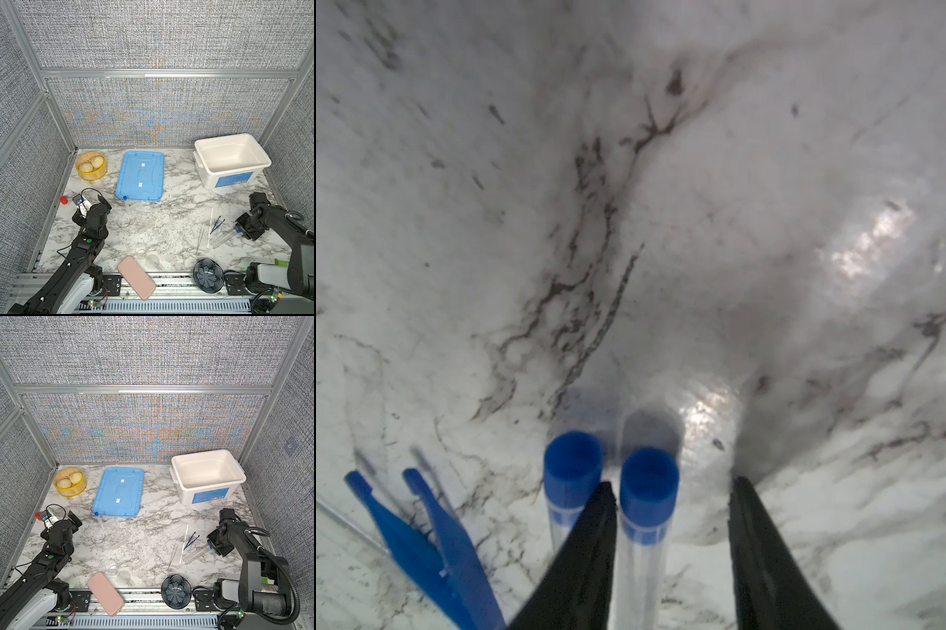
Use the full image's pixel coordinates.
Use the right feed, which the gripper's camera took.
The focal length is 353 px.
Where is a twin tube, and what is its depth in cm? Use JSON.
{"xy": [572, 469], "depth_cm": 8.9}
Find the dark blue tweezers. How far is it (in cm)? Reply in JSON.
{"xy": [415, 551], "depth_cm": 12.9}
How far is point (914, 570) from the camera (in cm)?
10.1
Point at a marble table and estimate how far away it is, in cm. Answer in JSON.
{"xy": [777, 217], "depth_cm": 6.7}
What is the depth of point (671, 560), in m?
0.12
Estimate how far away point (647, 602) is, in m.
0.12
